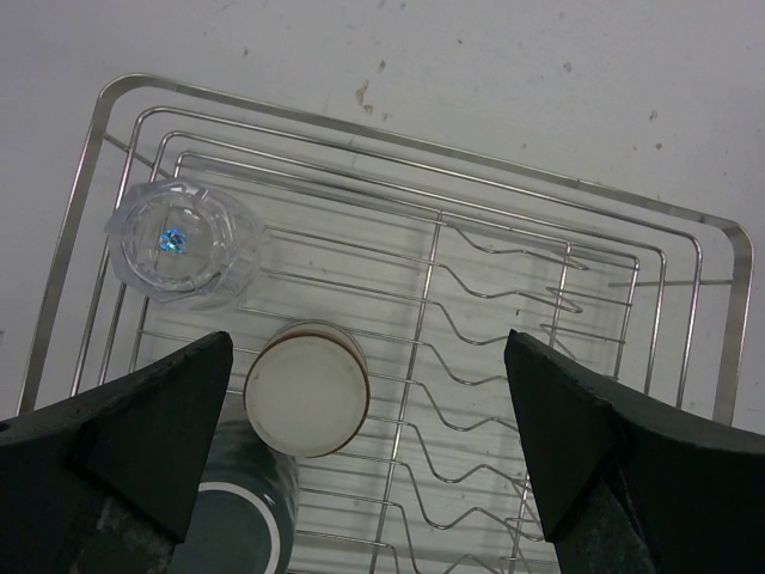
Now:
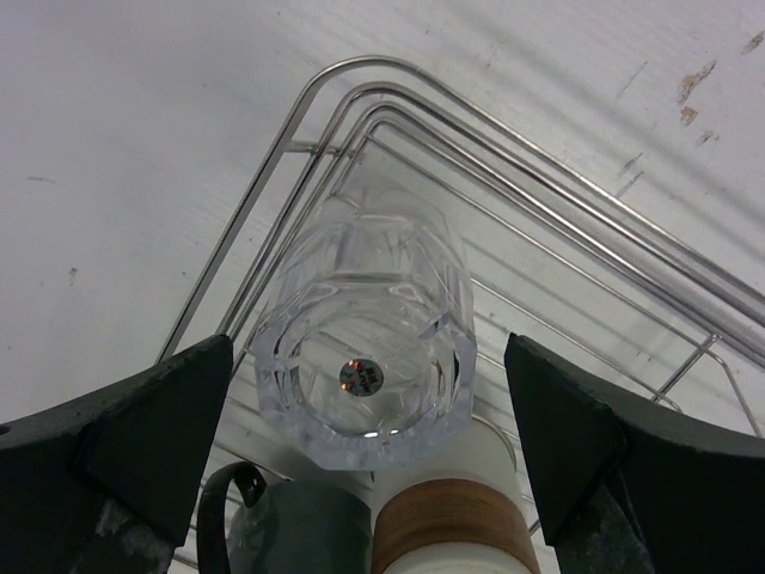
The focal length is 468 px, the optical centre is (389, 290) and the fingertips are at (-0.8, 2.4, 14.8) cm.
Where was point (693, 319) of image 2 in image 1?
[447, 217]
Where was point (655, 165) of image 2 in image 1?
[365, 140]
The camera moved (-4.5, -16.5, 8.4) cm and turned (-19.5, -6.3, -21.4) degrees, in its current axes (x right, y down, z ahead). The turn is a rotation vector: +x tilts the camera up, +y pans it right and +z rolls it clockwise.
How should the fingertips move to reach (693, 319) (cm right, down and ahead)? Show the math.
In image 1: (447, 217)
Lens distortion: small
With the camera's turn undone = (447, 217) rotated by (19.5, 6.3, 21.4) degrees = (567, 79)
Shift in y = 79 - 319 = -240 px
Pixels from centre = 79 - 290 = -211 px
Depth = (focal length * move down - pixels from centre * move ahead) / shift = (468 * (-16.5) - (-211) * 8.4) / (-240) = (-7722 - (-1772.4)) / (-240) = -5949.6 / (-240) = 24.8 cm
Right of the camera ≈ 16.3 cm
Down from the camera ≈ 1.6 cm
Offset = (right, down, depth) - fingertips = (16.3, 1.6, 24.8) - (-0.8, 2.4, 14.8) = (17.1, -0.8, 10.0) cm
Between the fingers? no
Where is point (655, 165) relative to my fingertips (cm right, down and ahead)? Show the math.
In image 1: (365, 140)
Lens distortion: small
With the camera's turn undone = (365, 140) rotated by (19.5, 6.3, 21.4) degrees = (518, -52)
Shift in y = -52 - 165 = -217 px
Pixels from centre = -52 - 290 = -342 px
Depth = (focal length * move down - pixels from centre * move ahead) / shift = (468 * (-16.5) - (-342) * 8.4) / (-217) = (-7722 - (-2872.8)) / (-217) = -4849.2 / (-217) = 22.3 cm
Right of the camera ≈ 12.8 cm
Down from the camera ≈ -6.1 cm
Offset = (right, down, depth) - fingertips = (12.8, -6.1, 22.3) - (-0.8, 2.4, 14.8) = (13.6, -8.5, 7.5) cm
Between the fingers? no
